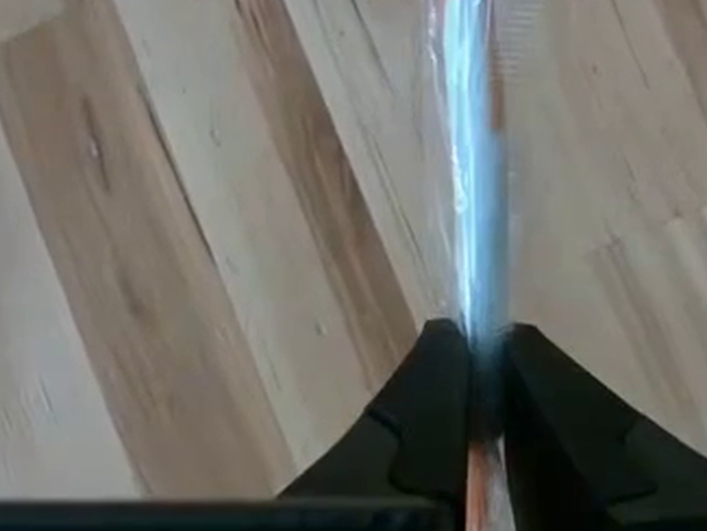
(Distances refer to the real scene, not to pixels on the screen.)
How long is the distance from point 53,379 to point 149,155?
0.07 m

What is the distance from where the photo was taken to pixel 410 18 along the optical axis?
183 mm

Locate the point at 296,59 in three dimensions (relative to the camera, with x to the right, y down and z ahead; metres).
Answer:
(-0.015, -0.055, 0.189)

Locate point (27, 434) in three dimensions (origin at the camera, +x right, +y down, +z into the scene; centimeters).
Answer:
(-9.0, 4.7, 20.5)

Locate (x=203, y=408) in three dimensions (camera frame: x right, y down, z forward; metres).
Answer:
(-0.040, 0.038, 0.195)

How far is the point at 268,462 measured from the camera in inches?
7.51

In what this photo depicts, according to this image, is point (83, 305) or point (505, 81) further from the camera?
point (83, 305)

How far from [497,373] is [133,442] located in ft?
0.45

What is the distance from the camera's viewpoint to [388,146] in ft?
0.60

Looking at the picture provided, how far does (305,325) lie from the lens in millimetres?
189

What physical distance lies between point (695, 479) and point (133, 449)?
16.8cm

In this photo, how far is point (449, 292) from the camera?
0.18 m

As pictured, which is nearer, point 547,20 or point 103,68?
point 547,20

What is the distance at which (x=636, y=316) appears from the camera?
17.2cm

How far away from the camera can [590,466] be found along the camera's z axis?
0.06 meters

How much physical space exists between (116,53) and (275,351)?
9.3 centimetres

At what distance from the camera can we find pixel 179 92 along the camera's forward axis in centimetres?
19.6

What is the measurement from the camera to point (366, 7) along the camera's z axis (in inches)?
7.30

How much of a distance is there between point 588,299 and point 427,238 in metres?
0.04

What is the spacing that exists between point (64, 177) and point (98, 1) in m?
0.05
